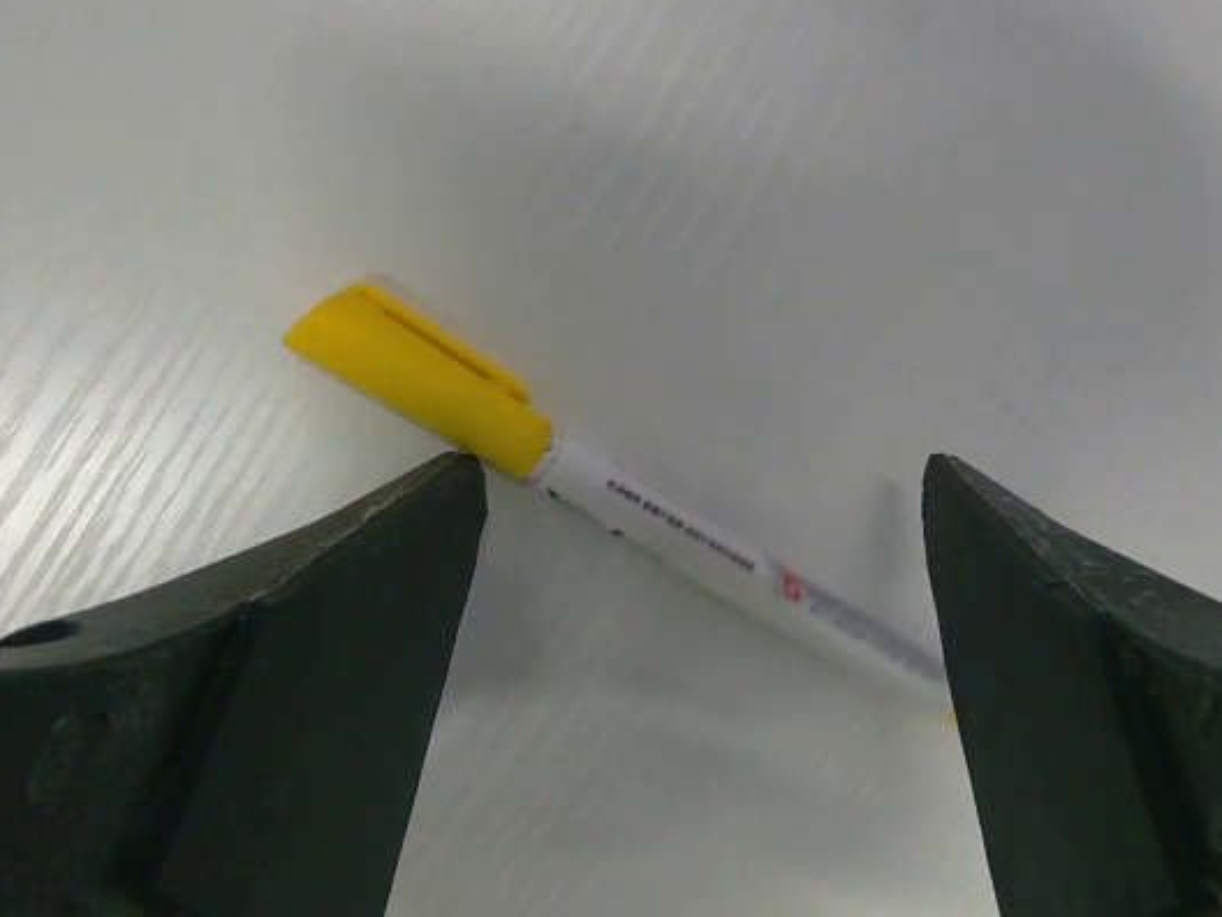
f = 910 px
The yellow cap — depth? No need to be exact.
Approx. 14 cm
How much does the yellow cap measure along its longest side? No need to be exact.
Approx. 4 cm
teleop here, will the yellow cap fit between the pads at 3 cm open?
Yes
